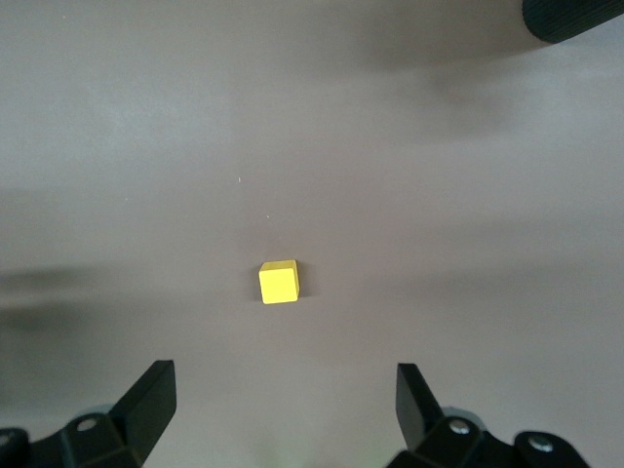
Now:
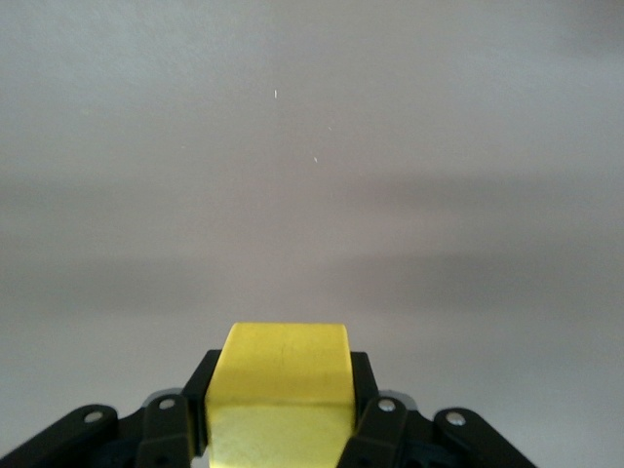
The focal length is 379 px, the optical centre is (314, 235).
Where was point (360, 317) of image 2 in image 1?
[310, 319]
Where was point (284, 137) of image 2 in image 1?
[248, 205]
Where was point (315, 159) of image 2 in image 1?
[268, 216]
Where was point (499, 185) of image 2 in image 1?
[388, 223]
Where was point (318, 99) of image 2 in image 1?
[266, 181]
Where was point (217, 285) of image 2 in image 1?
[213, 303]
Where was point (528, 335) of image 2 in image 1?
[430, 325]
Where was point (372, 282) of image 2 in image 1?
[315, 294]
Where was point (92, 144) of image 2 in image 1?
[132, 218]
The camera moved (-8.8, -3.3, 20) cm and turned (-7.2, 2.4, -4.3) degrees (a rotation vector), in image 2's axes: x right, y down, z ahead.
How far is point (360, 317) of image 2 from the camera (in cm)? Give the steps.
In image 1: (310, 319)
Lens distortion: small
Without the rotation = (310, 319) rotated by (7.2, -2.4, 4.3) degrees = (290, 269)
Parallax in x = 290 - 360 = -70 px
Pixels from centre = 290 - 314 = -24 px
Depth = (focal length * move right - pixels from centre * move ahead) / parallax = (379 * (-8.8) - (-24) * 20) / (-70) = (-3335.2 - (-480)) / (-70) = -2855.2 / (-70) = 40.8 cm
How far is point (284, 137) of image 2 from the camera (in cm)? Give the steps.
In image 1: (248, 205)
Lens distortion: small
Without the rotation = (248, 205) rotated by (7.2, -2.4, 4.3) degrees = (234, 150)
Parallax in x = 234 - 284 = -50 px
Pixels from centre = 234 - 314 = -80 px
Depth = (focal length * move right - pixels from centre * move ahead) / parallax = (379 * (-8.8) - (-80) * 20) / (-50) = (-3335.2 - (-1600)) / (-50) = -1735.2 / (-50) = 34.7 cm
